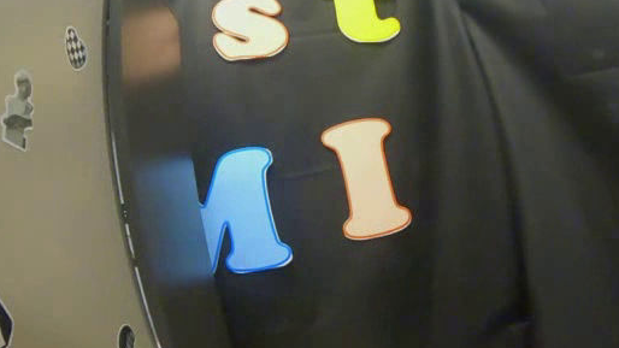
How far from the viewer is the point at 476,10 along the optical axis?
0.823 meters

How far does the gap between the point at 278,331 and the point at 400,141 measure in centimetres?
54.8

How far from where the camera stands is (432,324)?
0.758m

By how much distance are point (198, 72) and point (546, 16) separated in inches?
31.98

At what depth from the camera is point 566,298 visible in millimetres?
637

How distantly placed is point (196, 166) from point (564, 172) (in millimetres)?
788

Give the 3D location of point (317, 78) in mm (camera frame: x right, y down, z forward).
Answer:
(18, -252, 869)

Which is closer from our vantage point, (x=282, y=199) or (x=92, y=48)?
(x=92, y=48)

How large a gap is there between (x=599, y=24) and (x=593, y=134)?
261 millimetres

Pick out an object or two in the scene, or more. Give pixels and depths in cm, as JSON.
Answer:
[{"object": "door", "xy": [15, 175], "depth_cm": 19.1}]

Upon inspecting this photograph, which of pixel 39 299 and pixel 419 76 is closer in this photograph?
pixel 39 299

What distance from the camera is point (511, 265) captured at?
731mm

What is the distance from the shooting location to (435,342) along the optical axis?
750 millimetres

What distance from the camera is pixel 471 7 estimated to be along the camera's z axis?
83.6cm

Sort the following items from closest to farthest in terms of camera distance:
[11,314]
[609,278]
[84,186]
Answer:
1. [11,314]
2. [84,186]
3. [609,278]

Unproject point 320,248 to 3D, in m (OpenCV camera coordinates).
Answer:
(0.025, 0.180, 0.803)

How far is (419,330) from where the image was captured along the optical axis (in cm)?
76.2

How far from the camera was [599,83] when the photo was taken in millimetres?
581
